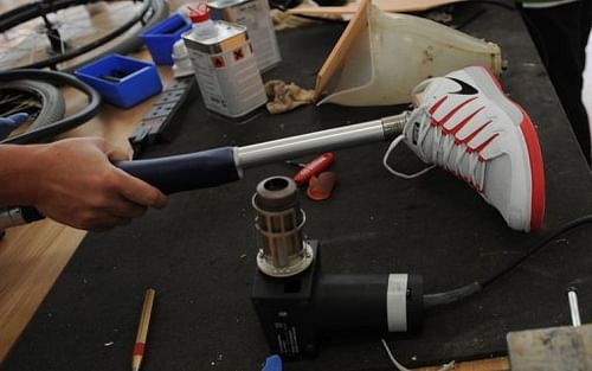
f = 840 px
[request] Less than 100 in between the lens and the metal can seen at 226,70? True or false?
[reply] true
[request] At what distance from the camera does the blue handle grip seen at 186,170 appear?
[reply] Estimated at 112.4 cm.
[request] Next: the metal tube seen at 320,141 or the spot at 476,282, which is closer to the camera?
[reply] The nearer one is the spot at 476,282.
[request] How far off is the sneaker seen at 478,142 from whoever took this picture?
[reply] Approximately 112.2 cm.
